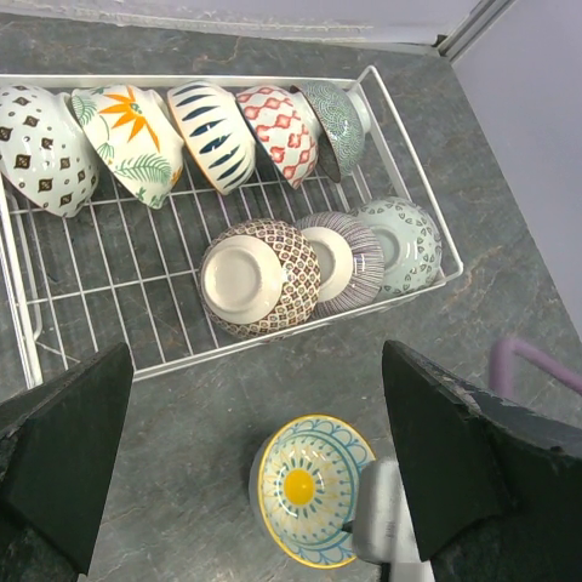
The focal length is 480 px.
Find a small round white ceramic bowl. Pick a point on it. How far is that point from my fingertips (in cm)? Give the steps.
Where the fingertips would meet: pixel (254, 351), depth ≈ 14.9 cm
Small round white ceramic bowl: pixel (307, 467), depth ≈ 45.1 cm
Forward = object depth − fingertip depth = 45.1 − 14.9 = 30.2 cm
Right of the fingertips ≈ 4.6 cm
Down from the fingertips ≈ 15.0 cm
Distance = √(forward² + right² + down²) = √(30.2² + 4.6² + 15.0²) = 34.0 cm
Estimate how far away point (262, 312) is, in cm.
38.7
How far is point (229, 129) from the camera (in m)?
0.421
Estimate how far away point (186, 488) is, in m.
0.427
